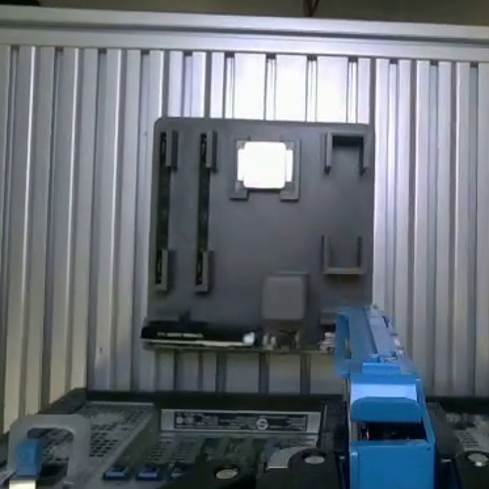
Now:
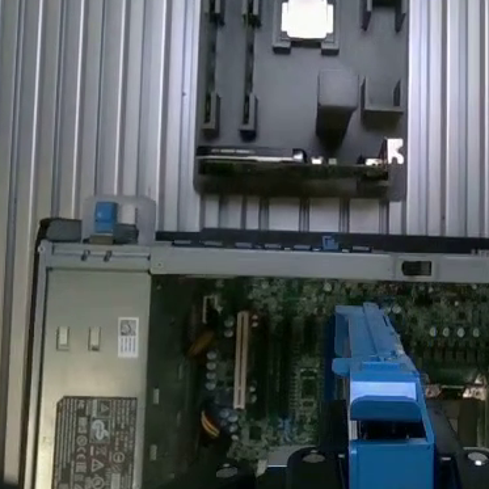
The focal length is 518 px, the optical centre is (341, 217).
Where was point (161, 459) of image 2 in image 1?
out of view
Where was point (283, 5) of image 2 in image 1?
[239, 153]
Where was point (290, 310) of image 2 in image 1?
hidden
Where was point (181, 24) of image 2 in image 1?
[133, 167]
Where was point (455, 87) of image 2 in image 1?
[423, 231]
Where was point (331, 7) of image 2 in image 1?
[290, 153]
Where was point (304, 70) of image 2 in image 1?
[262, 220]
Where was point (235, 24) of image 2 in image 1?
[189, 170]
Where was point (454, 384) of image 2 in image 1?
out of view
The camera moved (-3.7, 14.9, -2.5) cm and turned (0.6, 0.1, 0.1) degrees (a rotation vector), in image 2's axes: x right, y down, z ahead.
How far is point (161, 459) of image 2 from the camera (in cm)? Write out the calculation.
Same point in image 1: out of view, so can't triangulate
Estimated depth ≈ 36.6 cm
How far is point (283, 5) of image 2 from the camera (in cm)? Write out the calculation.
Same point in image 1: (239, 153)
Lens distortion: small
With the camera's turn undone = (239, 153) rotated by (-0.6, -0.1, -0.1) degrees = (238, 159)
Parallax in y = 159 - 5 = 154 px
Pixels from centre = 159 - 217 = -58 px
Depth = (focal length * move down - pixels from centre * move ahead) / parallax = (518 * 14.9 - (-58) * (-2.5)) / 154 = (7718.2 - 145) / 154 = 7573.2 / 154 = 49.2 cm
